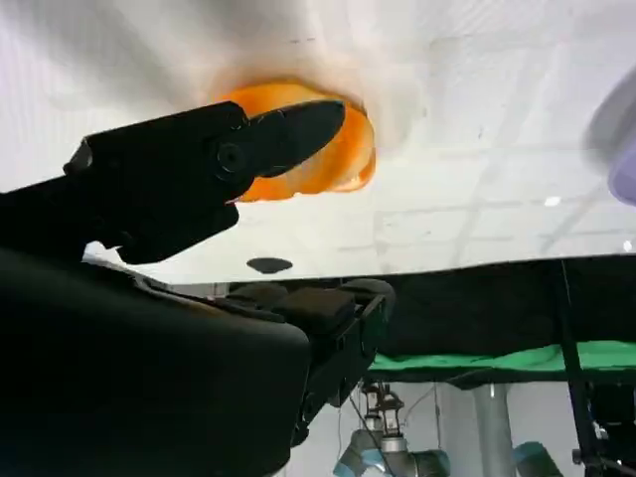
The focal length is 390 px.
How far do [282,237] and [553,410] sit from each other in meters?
1.579

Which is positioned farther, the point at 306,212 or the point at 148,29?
the point at 306,212

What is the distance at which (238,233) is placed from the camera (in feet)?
1.310

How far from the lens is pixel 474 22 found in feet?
0.532

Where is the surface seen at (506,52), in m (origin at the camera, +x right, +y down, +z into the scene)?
(0.087, -0.088, 0.178)

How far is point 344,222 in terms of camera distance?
373 millimetres

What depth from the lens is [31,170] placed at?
0.282 metres

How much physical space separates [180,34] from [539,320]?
83.0 centimetres

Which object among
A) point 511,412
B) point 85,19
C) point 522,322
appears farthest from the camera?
point 511,412

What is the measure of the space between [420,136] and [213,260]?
33.1 centimetres

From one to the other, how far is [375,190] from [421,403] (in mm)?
1575

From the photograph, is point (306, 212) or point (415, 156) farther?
point (306, 212)

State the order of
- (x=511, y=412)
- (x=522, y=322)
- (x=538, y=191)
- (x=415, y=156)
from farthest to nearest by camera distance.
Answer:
(x=511, y=412), (x=522, y=322), (x=538, y=191), (x=415, y=156)

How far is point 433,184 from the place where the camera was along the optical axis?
30.1 cm

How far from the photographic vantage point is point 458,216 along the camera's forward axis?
36.0 centimetres

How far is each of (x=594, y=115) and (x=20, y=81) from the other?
0.313m

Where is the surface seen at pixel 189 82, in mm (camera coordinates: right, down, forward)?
(-66, -82, 199)

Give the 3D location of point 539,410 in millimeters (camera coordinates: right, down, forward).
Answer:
(861, 659, 1503)

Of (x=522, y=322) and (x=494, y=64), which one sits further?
(x=522, y=322)

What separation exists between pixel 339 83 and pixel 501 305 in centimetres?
74.6

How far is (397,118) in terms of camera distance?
22.5 cm

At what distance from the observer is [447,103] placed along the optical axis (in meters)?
0.213

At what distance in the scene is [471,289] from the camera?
0.828m
